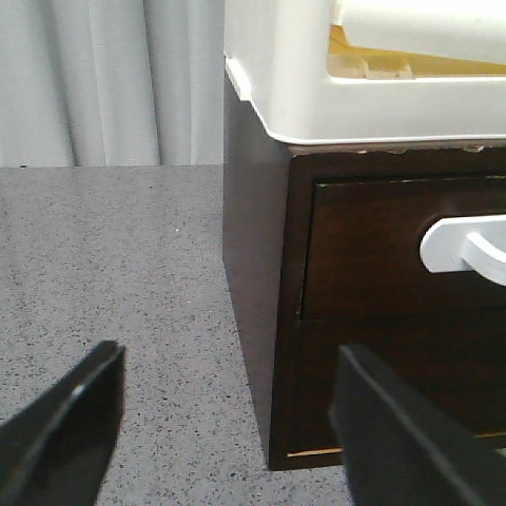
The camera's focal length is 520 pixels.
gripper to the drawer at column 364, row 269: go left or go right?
right
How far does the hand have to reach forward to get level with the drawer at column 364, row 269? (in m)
0.137 m
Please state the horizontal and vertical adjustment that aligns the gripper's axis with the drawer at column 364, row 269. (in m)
0.067 m right, 0.036 m down
